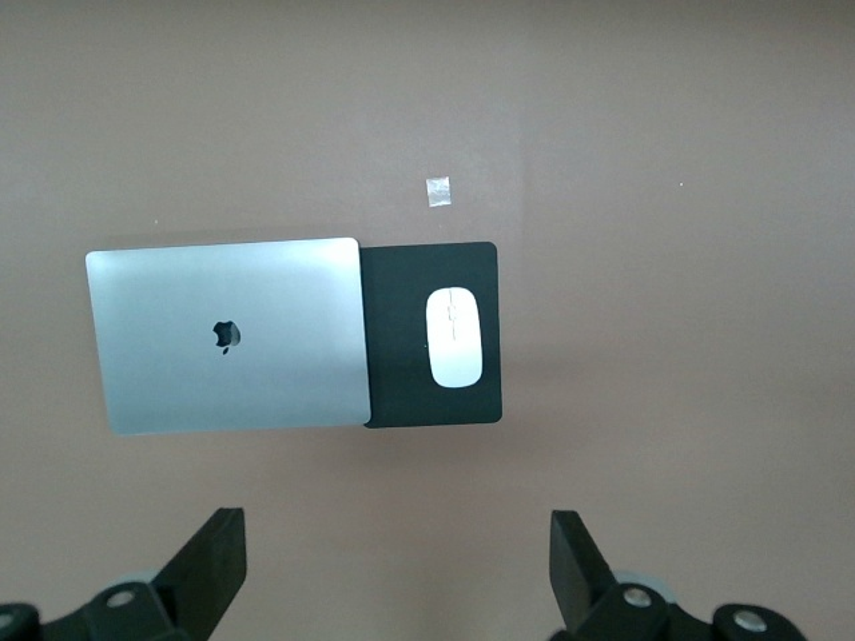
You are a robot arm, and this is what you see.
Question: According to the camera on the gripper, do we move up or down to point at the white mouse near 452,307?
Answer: Up.

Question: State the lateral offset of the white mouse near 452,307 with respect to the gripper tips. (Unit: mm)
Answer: Right: 32 mm.

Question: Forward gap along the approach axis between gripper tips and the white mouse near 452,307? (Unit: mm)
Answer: 421 mm.

